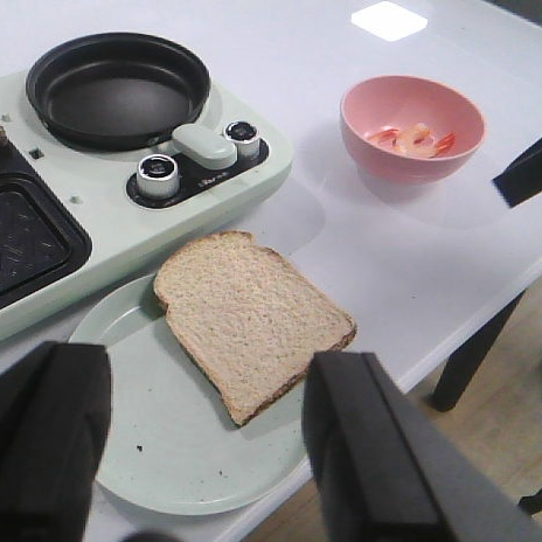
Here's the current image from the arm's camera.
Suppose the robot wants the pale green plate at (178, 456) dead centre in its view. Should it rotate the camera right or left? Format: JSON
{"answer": "left"}
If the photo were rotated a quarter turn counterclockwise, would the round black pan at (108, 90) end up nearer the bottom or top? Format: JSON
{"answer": "bottom"}
